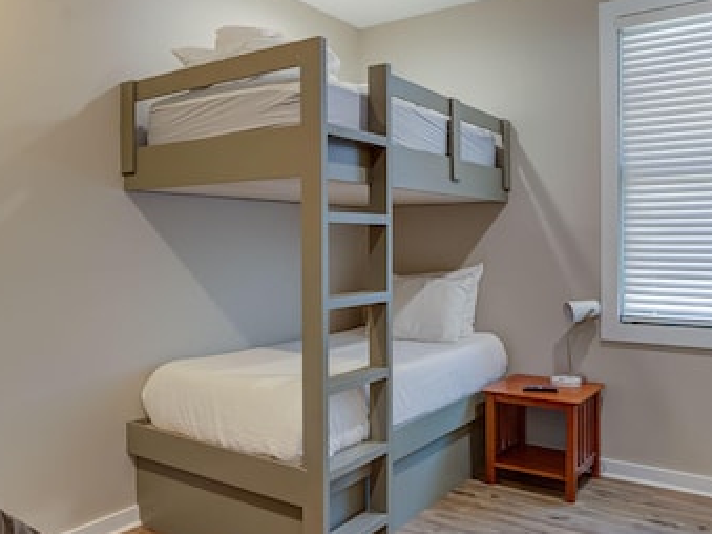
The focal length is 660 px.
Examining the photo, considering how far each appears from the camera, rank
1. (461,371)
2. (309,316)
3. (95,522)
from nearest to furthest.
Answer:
1. (309,316)
2. (95,522)
3. (461,371)

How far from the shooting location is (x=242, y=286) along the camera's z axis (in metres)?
3.46

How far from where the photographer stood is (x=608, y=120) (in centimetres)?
354

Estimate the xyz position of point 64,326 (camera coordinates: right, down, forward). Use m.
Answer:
(-1.19, 0.24, 2.61)

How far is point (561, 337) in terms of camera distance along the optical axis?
373 cm

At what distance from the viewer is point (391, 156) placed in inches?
105

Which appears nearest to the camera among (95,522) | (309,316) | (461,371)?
(309,316)

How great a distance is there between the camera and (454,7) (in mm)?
3968

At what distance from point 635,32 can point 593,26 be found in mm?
212

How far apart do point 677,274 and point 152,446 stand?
2.66m

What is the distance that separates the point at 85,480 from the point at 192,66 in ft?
5.86

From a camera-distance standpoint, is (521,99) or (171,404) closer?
(171,404)

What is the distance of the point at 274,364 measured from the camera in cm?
293

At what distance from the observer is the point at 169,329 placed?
120 inches

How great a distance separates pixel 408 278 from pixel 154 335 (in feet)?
5.32

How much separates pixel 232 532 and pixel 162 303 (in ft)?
3.43

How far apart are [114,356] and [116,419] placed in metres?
0.28

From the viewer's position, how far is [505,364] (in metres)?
3.84

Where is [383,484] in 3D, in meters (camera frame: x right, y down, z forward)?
(0.10, 0.85, 2.66)

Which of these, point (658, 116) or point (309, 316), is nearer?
point (309, 316)

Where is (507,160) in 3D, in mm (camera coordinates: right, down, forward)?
(851, -612, 3798)

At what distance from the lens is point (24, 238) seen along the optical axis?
2461 mm

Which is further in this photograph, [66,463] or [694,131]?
[694,131]
